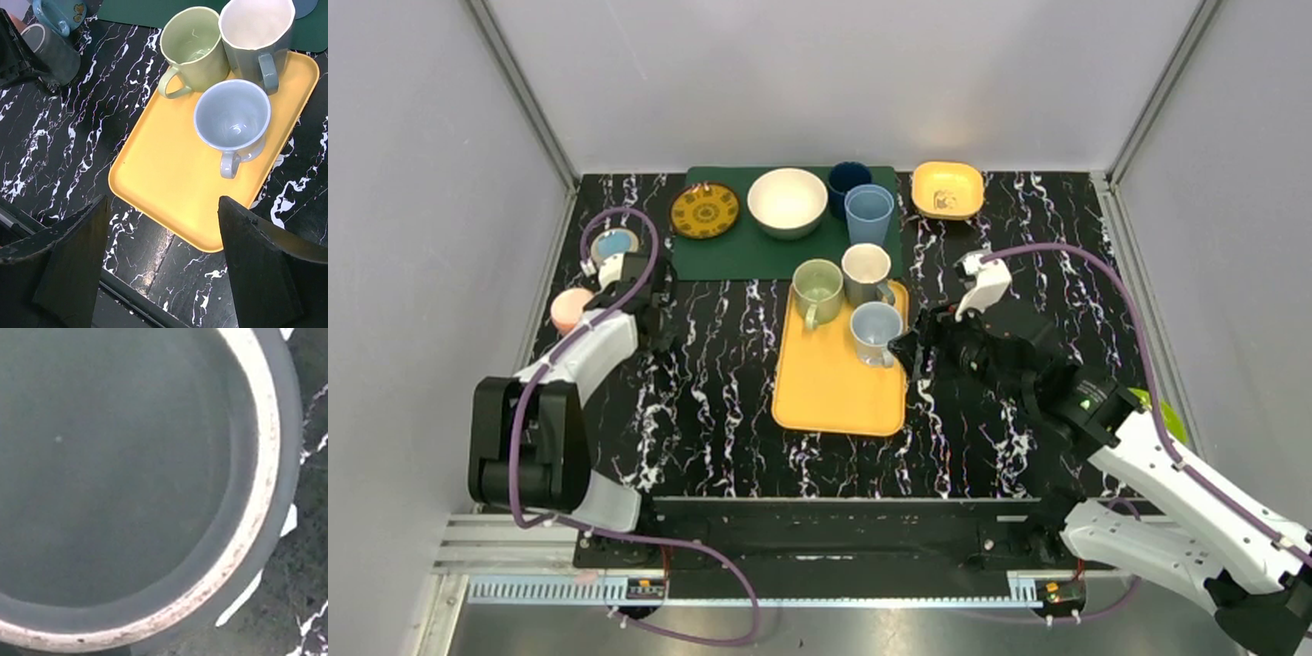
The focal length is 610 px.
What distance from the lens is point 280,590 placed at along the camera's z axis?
0.681 ft

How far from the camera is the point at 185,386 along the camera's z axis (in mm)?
113

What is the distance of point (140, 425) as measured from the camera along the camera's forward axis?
0.111 m

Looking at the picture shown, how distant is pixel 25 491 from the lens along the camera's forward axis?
10.8 centimetres

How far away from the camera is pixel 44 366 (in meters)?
0.107

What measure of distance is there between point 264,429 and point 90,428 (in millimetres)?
32

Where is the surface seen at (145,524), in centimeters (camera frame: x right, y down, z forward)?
(-0.4, 0.6, 11.3)

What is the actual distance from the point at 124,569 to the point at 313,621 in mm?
117

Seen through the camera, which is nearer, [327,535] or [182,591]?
[182,591]

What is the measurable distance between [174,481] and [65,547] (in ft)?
0.076

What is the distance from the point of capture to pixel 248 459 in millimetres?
117

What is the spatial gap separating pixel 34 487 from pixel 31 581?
1.7cm

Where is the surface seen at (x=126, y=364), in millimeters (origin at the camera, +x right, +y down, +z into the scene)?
(-7, -22, 110)

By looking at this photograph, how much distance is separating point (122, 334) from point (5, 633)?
2.25 inches

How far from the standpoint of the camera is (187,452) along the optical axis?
11.4 centimetres

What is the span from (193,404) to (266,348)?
0.63 inches

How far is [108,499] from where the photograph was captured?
111 mm

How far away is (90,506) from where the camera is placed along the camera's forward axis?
0.110m

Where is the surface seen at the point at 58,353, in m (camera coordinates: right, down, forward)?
(-0.018, -0.024, 0.107)
